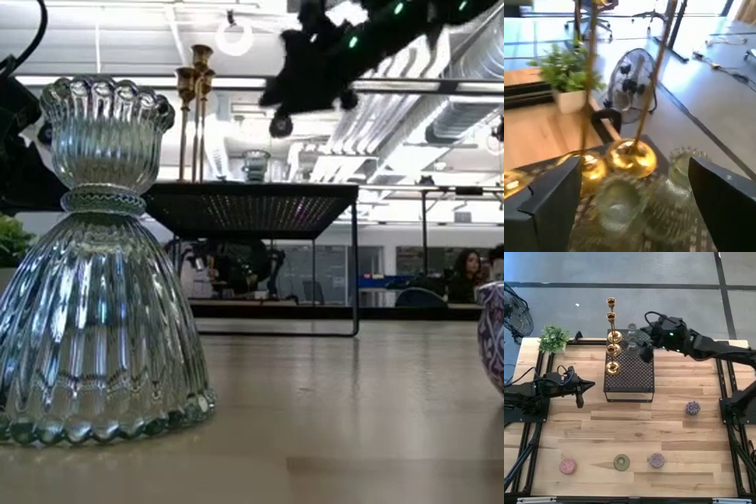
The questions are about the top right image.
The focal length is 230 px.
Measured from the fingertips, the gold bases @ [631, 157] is 7 inches away.
